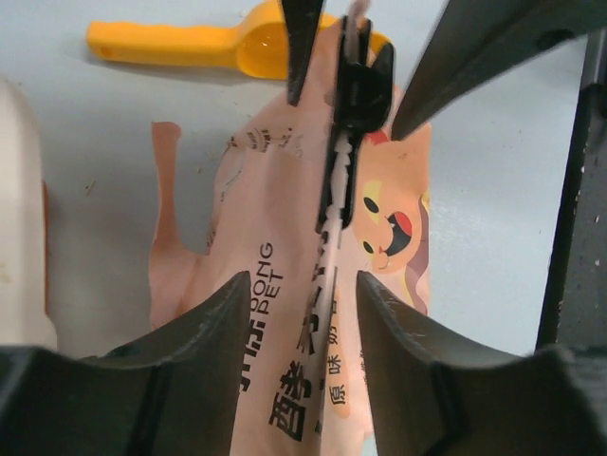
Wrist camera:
Q1. how far till the fingertips are even with the yellow scoop located at (x=253, y=47)
[cm] Digits only.
A1. 21

Q2. Figure out the distance from the fingertips to the thin black clip located at (x=363, y=87). [cm] Digits only.
A2. 8

Q3. distance left right from fingers to the yellow scoop located at (x=253, y=47)? [cm]
A3. 4 left

